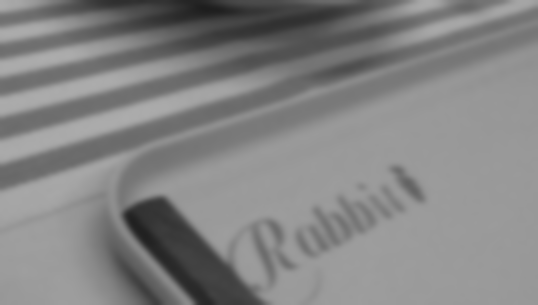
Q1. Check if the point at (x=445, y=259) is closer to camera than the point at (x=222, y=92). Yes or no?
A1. Yes.

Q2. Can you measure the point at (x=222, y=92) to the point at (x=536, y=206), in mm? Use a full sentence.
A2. The point at (x=222, y=92) and the point at (x=536, y=206) sit about 131 mm from each other.

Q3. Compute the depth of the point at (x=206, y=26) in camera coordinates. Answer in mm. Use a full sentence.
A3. The point at (x=206, y=26) has a depth from the camera of 328 mm.

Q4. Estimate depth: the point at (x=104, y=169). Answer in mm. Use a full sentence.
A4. The distance between the lens and the point at (x=104, y=169) is 224 mm.

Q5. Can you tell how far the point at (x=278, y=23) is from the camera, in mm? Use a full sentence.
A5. From the viewpoint of this photo, the point at (x=278, y=23) is 356 mm away.

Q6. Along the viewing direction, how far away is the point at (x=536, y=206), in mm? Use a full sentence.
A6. In camera coordinates, the point at (x=536, y=206) has a depth of 285 mm.

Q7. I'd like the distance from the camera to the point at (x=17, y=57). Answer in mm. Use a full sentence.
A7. In this image, the depth of the point at (x=17, y=57) is roughly 259 mm.

